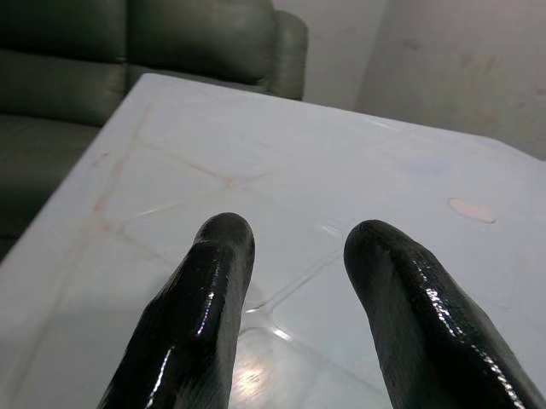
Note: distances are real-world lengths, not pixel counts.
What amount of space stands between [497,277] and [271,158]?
23.9cm

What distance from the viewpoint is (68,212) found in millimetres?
219

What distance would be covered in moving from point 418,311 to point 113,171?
272 millimetres

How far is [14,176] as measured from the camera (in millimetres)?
829

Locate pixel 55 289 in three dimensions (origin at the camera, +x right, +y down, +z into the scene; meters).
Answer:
(-0.108, 0.042, 0.165)

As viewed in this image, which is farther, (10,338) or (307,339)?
(307,339)

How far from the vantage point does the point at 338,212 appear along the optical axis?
0.31 metres

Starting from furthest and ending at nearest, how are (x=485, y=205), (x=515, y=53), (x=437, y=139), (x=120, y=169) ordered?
(x=515, y=53) → (x=437, y=139) → (x=485, y=205) → (x=120, y=169)

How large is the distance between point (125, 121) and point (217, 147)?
0.11 meters

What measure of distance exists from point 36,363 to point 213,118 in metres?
0.38

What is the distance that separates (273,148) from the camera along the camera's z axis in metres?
0.42

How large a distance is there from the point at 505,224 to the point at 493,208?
38mm

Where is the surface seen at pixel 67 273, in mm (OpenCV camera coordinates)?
(-108, 37, 175)

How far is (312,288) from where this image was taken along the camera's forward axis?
0.691 ft

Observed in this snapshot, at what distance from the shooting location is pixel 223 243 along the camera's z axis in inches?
3.18

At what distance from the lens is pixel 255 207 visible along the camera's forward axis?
28.1 cm

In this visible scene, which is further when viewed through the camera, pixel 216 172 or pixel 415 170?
pixel 415 170

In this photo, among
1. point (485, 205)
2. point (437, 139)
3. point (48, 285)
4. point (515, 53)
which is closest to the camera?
point (48, 285)

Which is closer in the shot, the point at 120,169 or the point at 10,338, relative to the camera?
the point at 10,338

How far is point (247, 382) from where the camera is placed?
147mm

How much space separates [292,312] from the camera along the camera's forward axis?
0.19 metres

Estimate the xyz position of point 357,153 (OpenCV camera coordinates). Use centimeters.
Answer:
(10.8, -6.6, 47.4)
